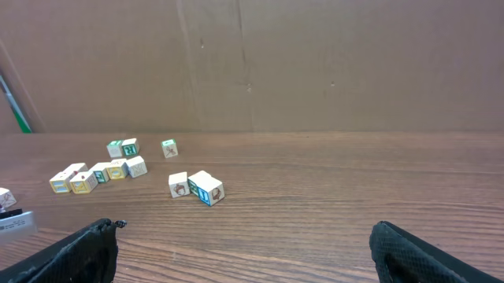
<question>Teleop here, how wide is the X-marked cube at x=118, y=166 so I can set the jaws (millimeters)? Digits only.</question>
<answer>38</answer>
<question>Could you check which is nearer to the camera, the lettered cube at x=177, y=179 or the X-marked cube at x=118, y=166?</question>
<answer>lettered cube</answer>
